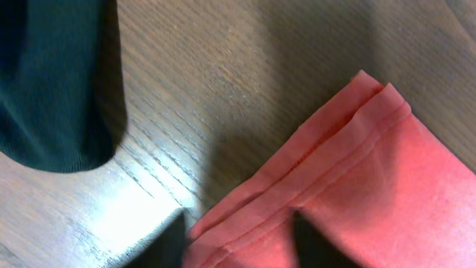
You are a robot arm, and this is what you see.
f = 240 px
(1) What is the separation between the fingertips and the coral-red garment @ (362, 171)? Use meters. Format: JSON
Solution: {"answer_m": 0.080}
